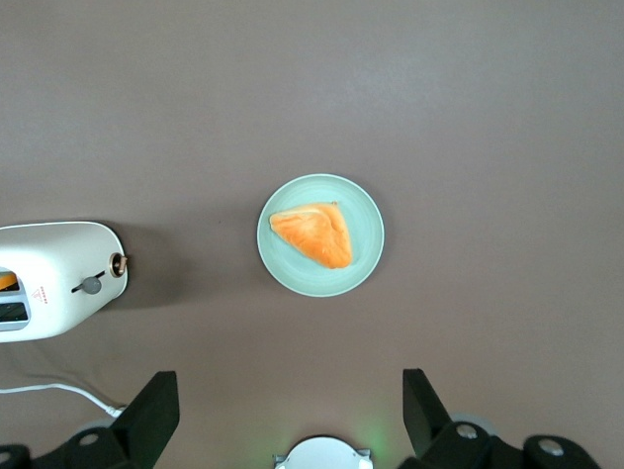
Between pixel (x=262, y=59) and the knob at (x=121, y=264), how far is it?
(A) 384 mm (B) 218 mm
(A)
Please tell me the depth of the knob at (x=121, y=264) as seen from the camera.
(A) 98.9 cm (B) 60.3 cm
(B)
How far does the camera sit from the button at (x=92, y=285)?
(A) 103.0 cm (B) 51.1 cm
(B)
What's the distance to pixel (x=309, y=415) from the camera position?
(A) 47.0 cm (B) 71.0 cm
(B)
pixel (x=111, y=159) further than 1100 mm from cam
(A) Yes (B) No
(B)
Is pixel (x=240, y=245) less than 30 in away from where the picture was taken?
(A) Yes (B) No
(A)
